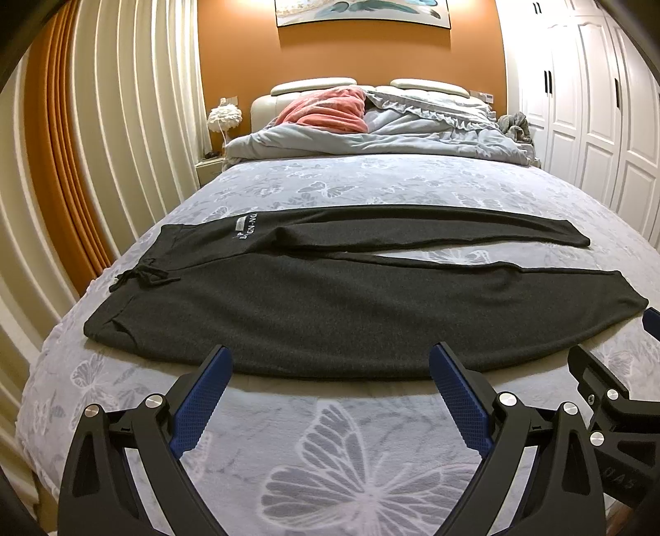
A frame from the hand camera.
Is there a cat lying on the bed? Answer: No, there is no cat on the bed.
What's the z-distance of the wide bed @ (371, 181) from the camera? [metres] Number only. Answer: 0.644
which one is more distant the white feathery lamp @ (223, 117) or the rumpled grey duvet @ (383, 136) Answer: white feathery lamp
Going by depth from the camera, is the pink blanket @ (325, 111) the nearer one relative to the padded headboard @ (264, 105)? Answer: yes
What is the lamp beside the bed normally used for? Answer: It is used to give light near the bed.
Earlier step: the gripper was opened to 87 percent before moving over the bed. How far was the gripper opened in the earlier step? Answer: 87 percent
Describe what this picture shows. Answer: A pair of dark trousers lies spread out on a bed with a pale butterfly-patterned cover, with black and blue gripper jaws in front and an orange wall behind.
